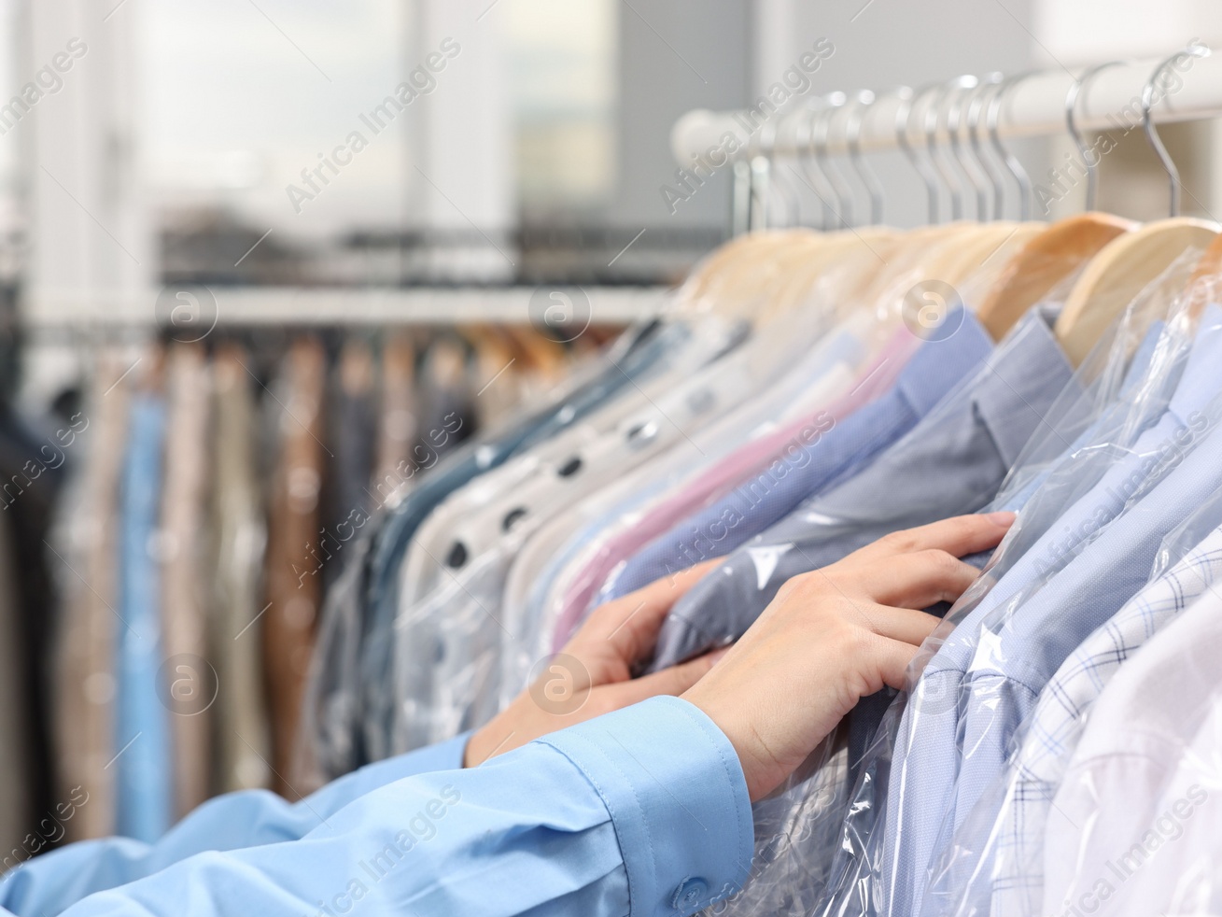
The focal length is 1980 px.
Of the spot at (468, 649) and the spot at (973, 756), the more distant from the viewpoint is the spot at (468, 649).
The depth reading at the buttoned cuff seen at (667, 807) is 104 centimeters.
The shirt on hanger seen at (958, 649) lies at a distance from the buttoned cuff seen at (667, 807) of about 18 centimeters.
